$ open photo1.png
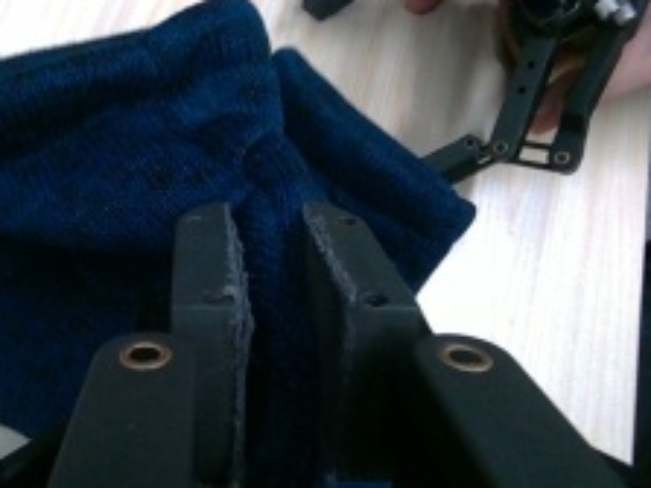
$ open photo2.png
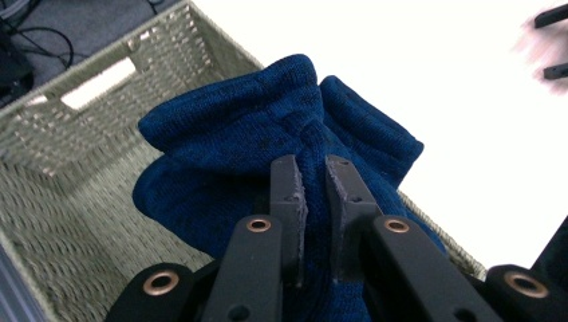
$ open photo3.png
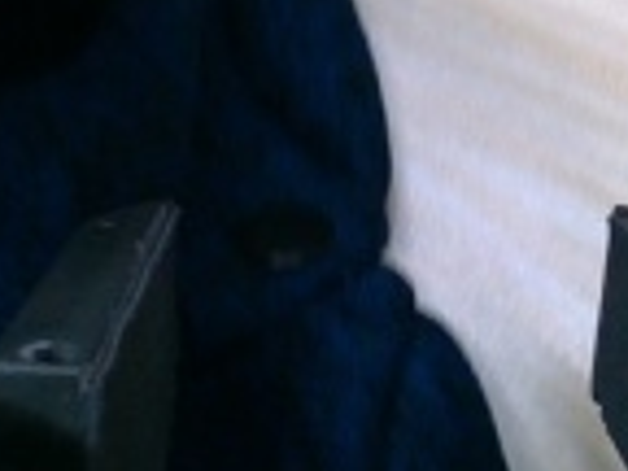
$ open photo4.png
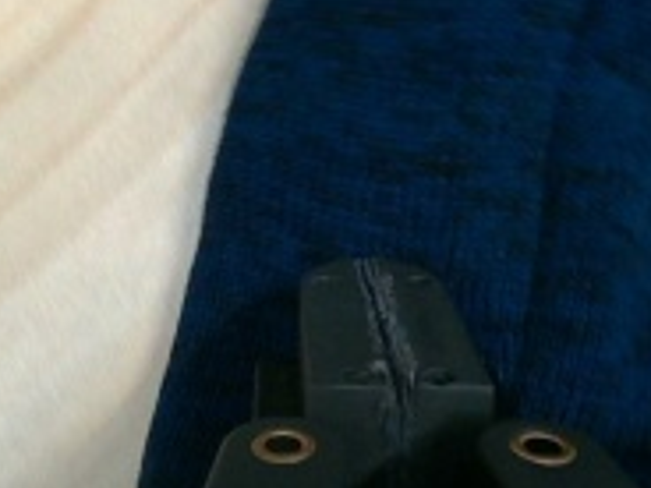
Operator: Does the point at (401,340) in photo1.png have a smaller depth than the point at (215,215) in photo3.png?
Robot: Yes.
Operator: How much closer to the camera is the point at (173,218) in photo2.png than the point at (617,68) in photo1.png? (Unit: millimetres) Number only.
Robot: 116
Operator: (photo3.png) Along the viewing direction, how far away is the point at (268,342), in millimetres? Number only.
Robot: 113
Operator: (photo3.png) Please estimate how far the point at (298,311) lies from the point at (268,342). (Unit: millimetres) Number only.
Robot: 6
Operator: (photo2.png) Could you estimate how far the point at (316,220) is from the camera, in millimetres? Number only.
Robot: 101
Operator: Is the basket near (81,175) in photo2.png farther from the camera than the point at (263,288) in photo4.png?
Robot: Yes.
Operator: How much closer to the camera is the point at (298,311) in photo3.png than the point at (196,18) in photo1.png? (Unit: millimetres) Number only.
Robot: 24
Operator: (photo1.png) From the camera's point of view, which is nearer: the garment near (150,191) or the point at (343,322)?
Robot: point at (343,322)
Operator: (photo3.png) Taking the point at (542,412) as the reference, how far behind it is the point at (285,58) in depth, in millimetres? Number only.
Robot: 36
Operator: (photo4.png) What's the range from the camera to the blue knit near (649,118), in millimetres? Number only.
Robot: 115
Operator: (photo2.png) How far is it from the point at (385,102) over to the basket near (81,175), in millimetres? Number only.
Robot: 409
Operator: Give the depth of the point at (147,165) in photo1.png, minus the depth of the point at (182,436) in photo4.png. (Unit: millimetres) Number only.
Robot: 34
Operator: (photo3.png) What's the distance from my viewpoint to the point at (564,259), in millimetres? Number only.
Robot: 130
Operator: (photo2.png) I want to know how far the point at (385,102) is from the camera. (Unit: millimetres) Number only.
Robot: 404
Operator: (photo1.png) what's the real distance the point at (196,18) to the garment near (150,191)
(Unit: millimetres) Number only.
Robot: 44
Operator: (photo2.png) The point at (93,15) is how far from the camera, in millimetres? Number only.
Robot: 1332
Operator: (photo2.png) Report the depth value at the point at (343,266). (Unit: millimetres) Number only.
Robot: 85
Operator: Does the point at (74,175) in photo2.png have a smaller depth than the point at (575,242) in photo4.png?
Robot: No.
